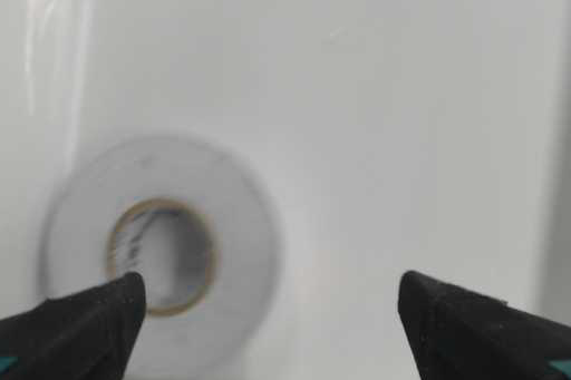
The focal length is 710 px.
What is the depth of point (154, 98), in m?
0.236
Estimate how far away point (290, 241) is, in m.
0.229
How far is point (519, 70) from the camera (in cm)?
21.8
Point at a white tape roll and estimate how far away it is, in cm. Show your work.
Position in the image: (161, 256)
Opposite edges: (82, 170), (251, 332)
Size in the image = √((251 - 82)² + (332 - 170)²) = 234 px
Physical size ≈ 7.2 cm
Depth = focal length · physical size / size in the image = 710 · 7.2 / 234 = 21.8 cm
